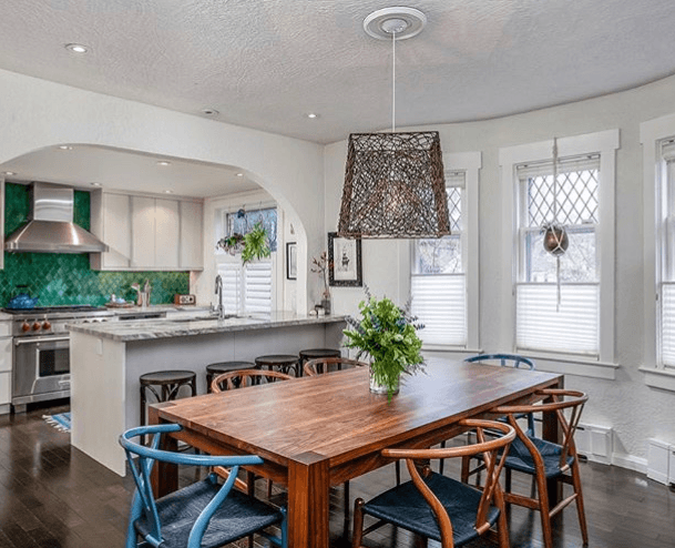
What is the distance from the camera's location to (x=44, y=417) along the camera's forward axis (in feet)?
17.0

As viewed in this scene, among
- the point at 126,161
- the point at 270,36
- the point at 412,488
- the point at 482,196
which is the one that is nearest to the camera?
the point at 412,488

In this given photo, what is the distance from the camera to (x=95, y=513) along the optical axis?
306cm

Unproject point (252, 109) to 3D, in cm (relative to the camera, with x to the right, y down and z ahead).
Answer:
(-68, -131, 421)

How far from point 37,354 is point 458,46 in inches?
199

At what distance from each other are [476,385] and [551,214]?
6.59ft

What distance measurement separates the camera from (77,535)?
9.16 ft

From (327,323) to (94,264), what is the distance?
365cm

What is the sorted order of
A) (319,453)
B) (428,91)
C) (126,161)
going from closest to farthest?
(319,453) → (428,91) → (126,161)

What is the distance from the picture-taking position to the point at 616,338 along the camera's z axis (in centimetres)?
391

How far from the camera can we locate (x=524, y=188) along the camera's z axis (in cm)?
443

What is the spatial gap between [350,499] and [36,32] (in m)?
3.19

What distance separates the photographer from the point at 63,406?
18.6 feet

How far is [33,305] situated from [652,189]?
6430 mm

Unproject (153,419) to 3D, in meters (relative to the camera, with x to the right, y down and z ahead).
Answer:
(-0.82, 0.65, 2.36)

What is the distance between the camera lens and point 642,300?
3.78m

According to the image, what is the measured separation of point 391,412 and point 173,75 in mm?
2582

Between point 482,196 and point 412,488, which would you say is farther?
point 482,196

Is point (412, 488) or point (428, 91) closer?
point (412, 488)

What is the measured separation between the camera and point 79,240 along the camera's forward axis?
21.3 ft

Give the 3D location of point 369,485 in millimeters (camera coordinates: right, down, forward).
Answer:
(210, 1379, 3451)

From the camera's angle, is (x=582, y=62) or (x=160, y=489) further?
(x=582, y=62)

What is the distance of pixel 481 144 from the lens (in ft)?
15.0
